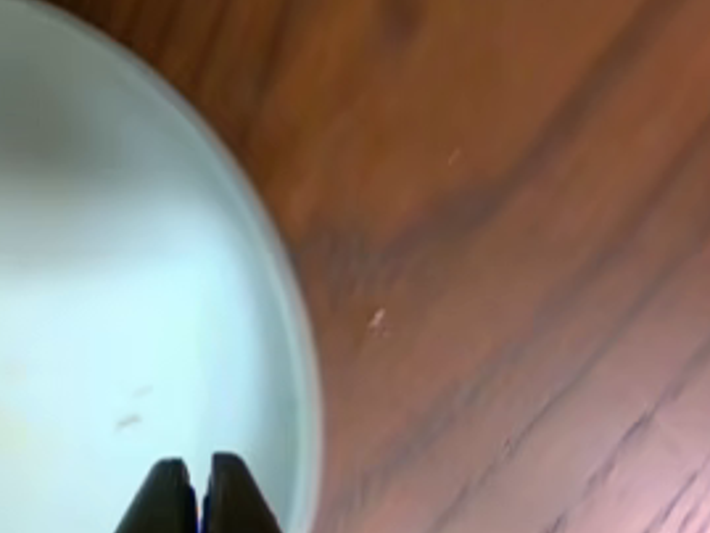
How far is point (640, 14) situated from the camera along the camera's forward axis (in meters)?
0.185

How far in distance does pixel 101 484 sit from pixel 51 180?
70 millimetres

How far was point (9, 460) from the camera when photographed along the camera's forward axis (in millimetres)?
189

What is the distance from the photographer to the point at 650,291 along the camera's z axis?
191mm

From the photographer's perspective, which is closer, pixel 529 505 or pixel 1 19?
pixel 1 19

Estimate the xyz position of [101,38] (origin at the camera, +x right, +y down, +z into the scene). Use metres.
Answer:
(-0.054, -0.049, 0.177)

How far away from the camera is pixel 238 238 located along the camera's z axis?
0.184 m

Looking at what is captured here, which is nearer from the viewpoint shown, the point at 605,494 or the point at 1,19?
the point at 1,19

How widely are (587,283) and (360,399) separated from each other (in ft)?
0.175

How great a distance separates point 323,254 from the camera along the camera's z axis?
0.621 ft

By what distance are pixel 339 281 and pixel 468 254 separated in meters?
0.028

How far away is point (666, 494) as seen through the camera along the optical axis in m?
0.196

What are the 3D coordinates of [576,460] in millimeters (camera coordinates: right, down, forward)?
(45, 41, 195)

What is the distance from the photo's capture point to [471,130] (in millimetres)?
187

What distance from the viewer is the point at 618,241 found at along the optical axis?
0.623 feet

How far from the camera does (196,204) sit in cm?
18.2

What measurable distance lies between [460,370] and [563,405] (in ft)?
0.072

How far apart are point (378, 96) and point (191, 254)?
0.172ft

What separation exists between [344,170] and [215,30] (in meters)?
0.042

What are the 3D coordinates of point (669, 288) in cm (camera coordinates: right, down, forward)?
(6.3, 0.4, 19.1)
